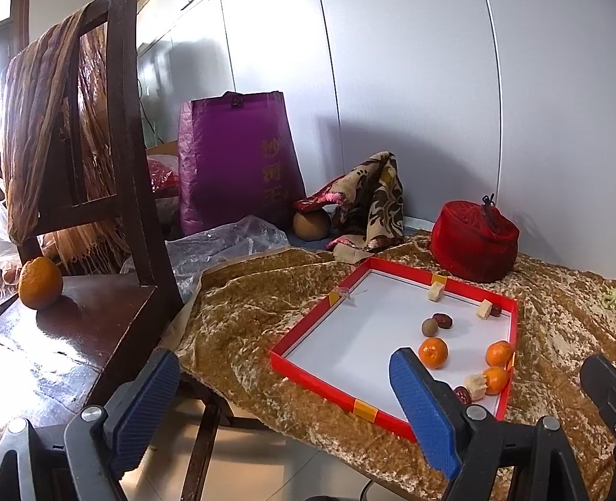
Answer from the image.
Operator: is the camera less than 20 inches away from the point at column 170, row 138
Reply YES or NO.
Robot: NO
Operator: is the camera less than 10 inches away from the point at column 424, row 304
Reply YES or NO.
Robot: NO
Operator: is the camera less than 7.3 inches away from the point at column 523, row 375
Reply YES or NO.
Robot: NO
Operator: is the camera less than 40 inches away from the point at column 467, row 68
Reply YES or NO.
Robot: YES
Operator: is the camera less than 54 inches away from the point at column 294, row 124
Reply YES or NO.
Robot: YES
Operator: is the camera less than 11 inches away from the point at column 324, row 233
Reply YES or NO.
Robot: NO
